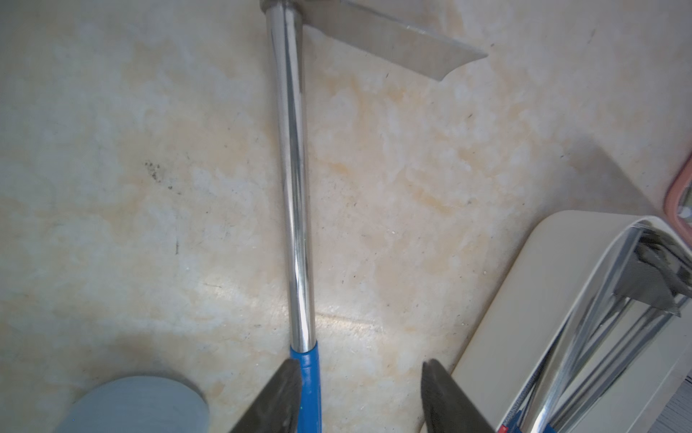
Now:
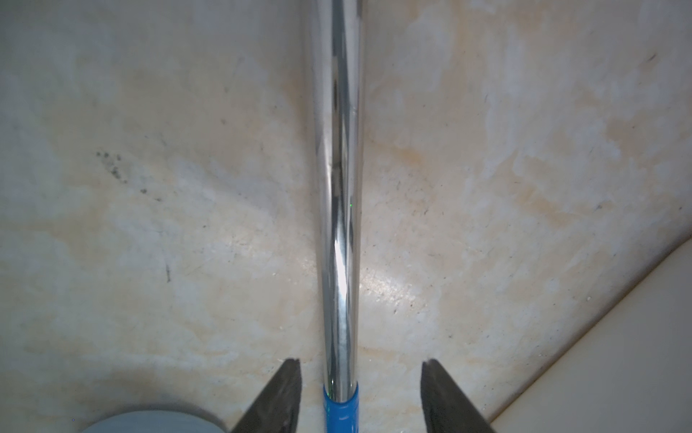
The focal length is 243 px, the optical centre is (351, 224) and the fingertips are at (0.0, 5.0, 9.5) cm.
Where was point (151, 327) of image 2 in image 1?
[157, 293]
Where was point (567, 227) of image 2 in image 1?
[452, 216]
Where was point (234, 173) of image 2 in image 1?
[230, 176]
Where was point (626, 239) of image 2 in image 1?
[495, 225]
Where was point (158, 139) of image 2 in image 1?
[185, 155]
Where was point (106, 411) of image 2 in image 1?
[104, 379]
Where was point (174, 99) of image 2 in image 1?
[197, 133]
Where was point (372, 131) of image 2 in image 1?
[315, 153]
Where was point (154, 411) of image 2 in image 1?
[147, 377]
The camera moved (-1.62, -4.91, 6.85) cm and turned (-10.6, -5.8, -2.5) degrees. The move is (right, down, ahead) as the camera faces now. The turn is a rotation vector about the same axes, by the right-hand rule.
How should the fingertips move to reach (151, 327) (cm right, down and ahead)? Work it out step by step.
Same point in image 1: (157, 293)
Lens distortion: small
With the camera's turn undone = (157, 293) rotated by (10.6, 5.8, 2.5) degrees = (198, 236)
Disparity in y = 236 − 327 = -91 px
Pixels from centre = 236 − 224 = 12 px
Depth = (focal length × move down − pixels from centre × move ahead) ÷ disparity = (243 × (-4.91) − 12 × 6.85) ÷ (-91) = (-1193.13 − 82.2) ÷ (-91) = -1275.33 ÷ (-91) = 14.0 cm
Right of the camera ≈ -11.6 cm
Down from the camera ≈ 5.5 cm
Offset = (right, down, depth) − fingertips = (-11.6, 5.5, 14.0) − (0.0, 5.0, 9.5) = (-11.6, 0.5, 4.5) cm
If I closed now, would that point be between the fingertips? no
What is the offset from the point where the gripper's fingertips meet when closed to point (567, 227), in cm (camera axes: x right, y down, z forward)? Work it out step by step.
Same point in image 1: (452, 216)
Lens distortion: small
With the camera's turn undone = (452, 216) rotated by (10.6, 5.8, 2.5) degrees = (486, 174)
Disparity in x = 486 − 567 = -81 px
Pixels from centre = 486 − 351 = 135 px
Depth = (focal length × move right − pixels from centre × move ahead) ÷ disparity = (243 × (-1.62) − 135 × 6.85) ÷ (-81) = (-393.66 − 924.75) ÷ (-81) = -1318.41 ÷ (-81) = 16.3 cm
Right of the camera = (x − centre x) × depth ÷ focal length = (567 − 351) × 16.3 ÷ 243 = 14.5 cm
Down from the camera = (y − centre y) × depth ÷ focal length = (227 − 224) × 16.3 ÷ 243 = 0.2 cm
Offset = (right, down, depth) − fingertips = (14.5, 0.2, 16.3) − (0.0, 5.0, 9.5) = (14.5, -4.8, 6.8) cm
If I closed now, would that point be between the fingertips? no
